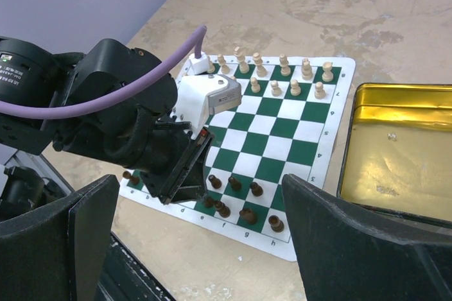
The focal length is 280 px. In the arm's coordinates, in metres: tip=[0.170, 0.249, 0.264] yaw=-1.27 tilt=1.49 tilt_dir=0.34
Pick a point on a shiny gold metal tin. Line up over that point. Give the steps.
Shiny gold metal tin: at (406, 164)
Going straight down, the gripper lands at: (282, 267)
Offset right in the picture ~ 0.170 m
Offset up in the picture ~ 0.106 m
Picture right, in the arm's axes = (cos(yaw), sin(yaw)) = (cos(-1.27), sin(-1.27)) = (0.296, -0.955)
Picture up, in the arm's axes = (-sin(yaw), cos(yaw)) = (0.955, 0.296)
Move = offset right * picture right + offset up * picture up = 0.170 * (0.296, -0.955) + 0.106 * (0.955, 0.296) = (0.152, -0.131) m
Target = tip + move = (0.170, 0.249) + (0.152, -0.131) = (0.322, 0.118) m
Distance to move = sqrt(0.152**2 + (-0.131)**2) = 0.201 m
Lined up before moving (within 0.02 m)? 0.201 >= 0.02, so no
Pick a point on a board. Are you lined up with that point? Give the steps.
Board: at (275, 132)
Going straight down, the gripper lands at: (282, 267)
Offset right in the picture ~ 0.021 m (measured parallel to the ground, though from here the point appears left of the landing spot)
Offset up in the picture ~ 0.198 m
Picture right, in the arm's axes = (cos(yaw), sin(yaw)) = (cos(-1.27), sin(-1.27)) = (0.296, -0.955)
Picture up, in the arm's axes = (-sin(yaw), cos(yaw)) = (0.955, 0.296)
Move = offset right * picture right + offset up * picture up = 0.021 * (0.296, -0.955) + 0.198 * (0.955, 0.296) = (0.195, 0.039) m
Target = tip + move = (0.170, 0.249) + (0.195, 0.039) = (0.365, 0.288) m
Distance to move = sqrt(0.195**2 + 0.039**2) = 0.199 m
Lined up (within 0.02 m)? 0.199 >= 0.02, so no
